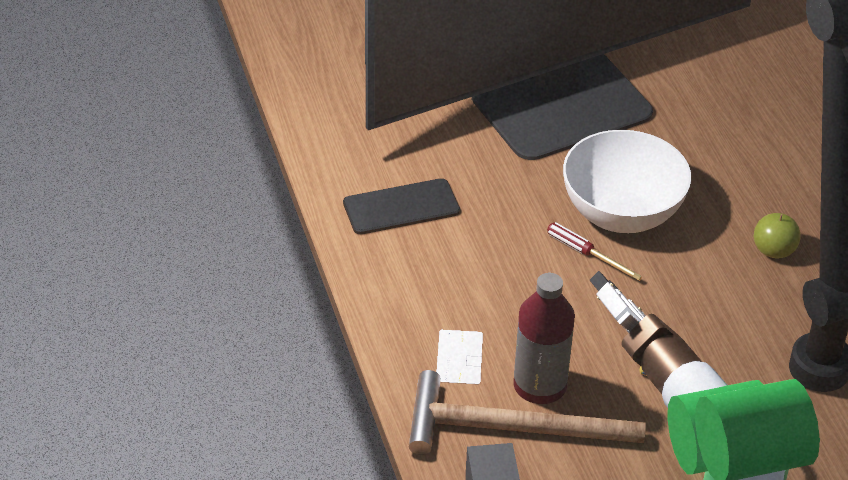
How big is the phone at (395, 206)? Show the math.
Real size: about 14.6 cm
Edges: (348, 216), (454, 195)
Apparent size = sqrt((454 - 348)^2 + (216 - 195)^2) = 108 px
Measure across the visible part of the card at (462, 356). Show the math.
Real size: about 5.2 cm
Edges: (438, 355), (480, 358)
Apparent size = sqrt((480 - 438)^2 + (358 - 355)^2) = 42 px
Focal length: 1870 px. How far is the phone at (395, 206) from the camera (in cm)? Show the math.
Distance from the camera = focal length * real size / apparent size = 1870 * 14.6 / 108 = 252.8 cm
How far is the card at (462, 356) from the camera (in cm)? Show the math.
Distance from the camera = focal length * real size / apparent size = 1870 * 5.2 / 42 = 231.5 cm
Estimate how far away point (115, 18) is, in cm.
384.3
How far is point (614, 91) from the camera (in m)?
2.656
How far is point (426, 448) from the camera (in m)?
2.184
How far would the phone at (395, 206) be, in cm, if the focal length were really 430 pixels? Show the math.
Distance from the camera = focal length * real size / apparent size = 430 * 14.6 / 108 = 58.1 cm
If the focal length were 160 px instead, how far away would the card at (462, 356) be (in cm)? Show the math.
Distance from the camera = focal length * real size / apparent size = 160 * 5.2 / 42 = 19.8 cm
